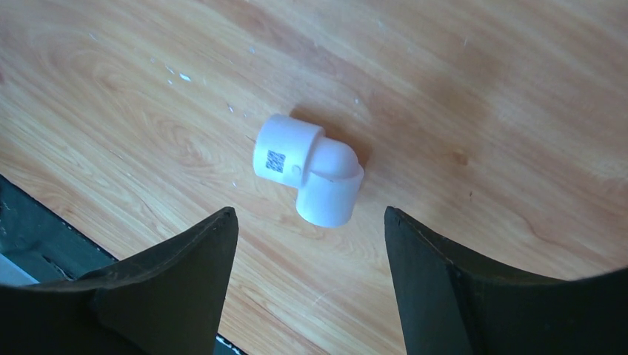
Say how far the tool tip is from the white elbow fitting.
29mm away.
